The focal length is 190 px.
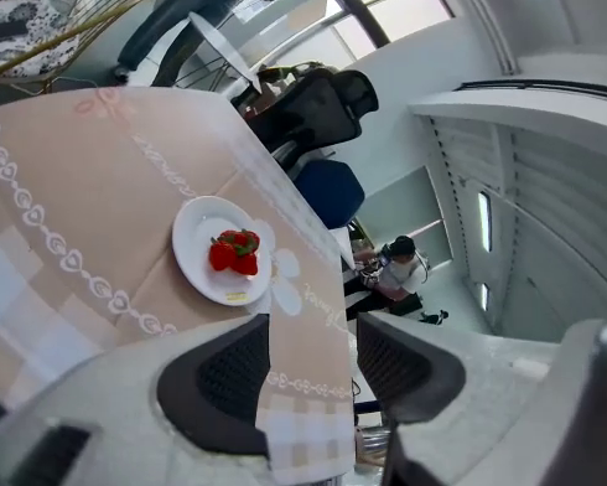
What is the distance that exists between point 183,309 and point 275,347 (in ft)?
0.433

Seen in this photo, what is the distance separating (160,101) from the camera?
0.216m

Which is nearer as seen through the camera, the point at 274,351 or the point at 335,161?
the point at 274,351

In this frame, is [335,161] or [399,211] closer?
[335,161]

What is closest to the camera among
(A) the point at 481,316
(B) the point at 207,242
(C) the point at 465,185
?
(B) the point at 207,242

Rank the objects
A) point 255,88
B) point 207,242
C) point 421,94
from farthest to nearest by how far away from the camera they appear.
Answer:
point 421,94, point 255,88, point 207,242

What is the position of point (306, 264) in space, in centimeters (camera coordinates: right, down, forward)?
(0.7, 4.9, 41.9)

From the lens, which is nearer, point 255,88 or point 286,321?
point 286,321

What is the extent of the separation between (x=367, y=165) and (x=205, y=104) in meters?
3.583

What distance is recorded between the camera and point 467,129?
185.6cm

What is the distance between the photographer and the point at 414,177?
3389 millimetres

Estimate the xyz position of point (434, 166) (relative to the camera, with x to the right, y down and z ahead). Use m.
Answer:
(2.722, -1.556, 3.176)

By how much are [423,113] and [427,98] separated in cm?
34.9

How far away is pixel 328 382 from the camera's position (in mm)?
285

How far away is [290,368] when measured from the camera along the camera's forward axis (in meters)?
0.240

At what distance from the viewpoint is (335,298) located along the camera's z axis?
0.463 m

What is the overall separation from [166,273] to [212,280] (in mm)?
53

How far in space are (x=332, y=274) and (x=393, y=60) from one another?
3925 mm

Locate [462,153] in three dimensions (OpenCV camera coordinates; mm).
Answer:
(2687, -1477, 2315)

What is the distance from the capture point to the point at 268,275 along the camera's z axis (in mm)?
286

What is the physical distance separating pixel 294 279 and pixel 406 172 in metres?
3.958

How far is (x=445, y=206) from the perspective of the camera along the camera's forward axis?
3652mm

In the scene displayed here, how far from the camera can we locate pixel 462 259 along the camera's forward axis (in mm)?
4443
